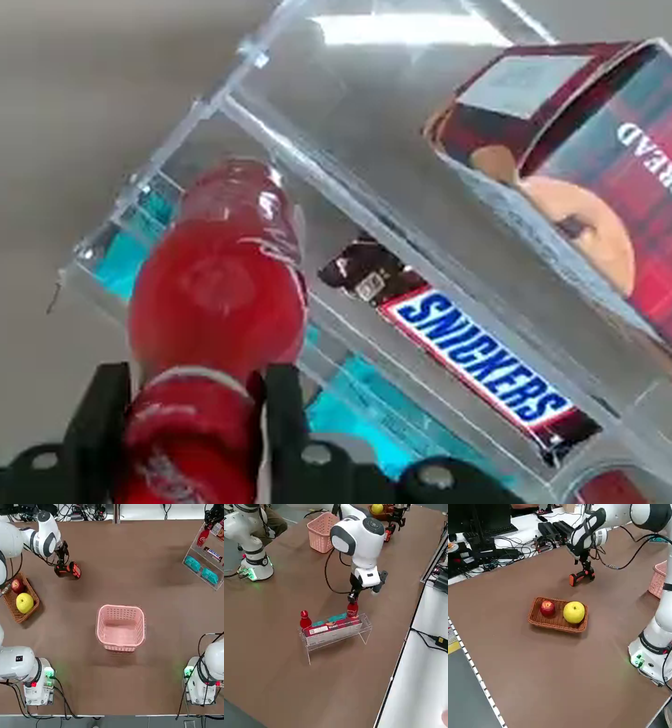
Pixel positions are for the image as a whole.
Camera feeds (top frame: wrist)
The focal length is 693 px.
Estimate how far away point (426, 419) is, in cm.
38.0
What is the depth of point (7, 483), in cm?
10.3
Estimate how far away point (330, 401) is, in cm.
38.0
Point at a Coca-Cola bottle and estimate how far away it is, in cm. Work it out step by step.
Location: (209, 326)
Opposite edges: (132, 350), (296, 358)
Apparent size = √((296 − 132)² + (358 − 350)²) = 164 px
True size ≈ 4.1 cm
Distance = focal length × true size / apparent size = 693 × 4.1 / 164 = 17.3 cm
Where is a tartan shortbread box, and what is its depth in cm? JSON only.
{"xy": [635, 202], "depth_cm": 13.8}
